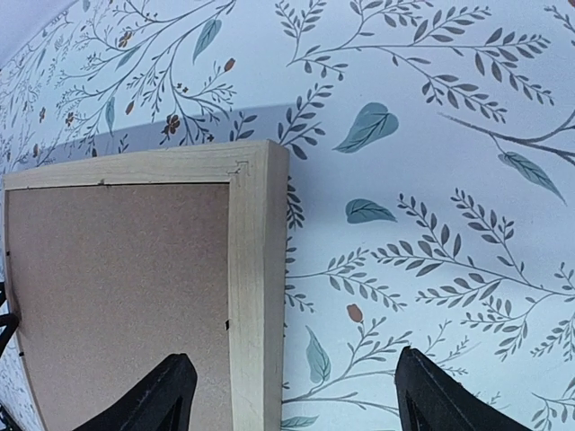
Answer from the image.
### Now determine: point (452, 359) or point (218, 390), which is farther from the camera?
Point (218, 390).

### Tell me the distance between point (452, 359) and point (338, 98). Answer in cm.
Roughly 13.9 cm.

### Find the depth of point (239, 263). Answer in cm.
Roughly 13.2 cm.

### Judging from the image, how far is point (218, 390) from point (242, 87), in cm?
Roughly 16.5 cm.

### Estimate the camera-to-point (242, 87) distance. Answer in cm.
Roughly 15.8 cm.

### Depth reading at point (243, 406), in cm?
Roughly 13.2 cm.

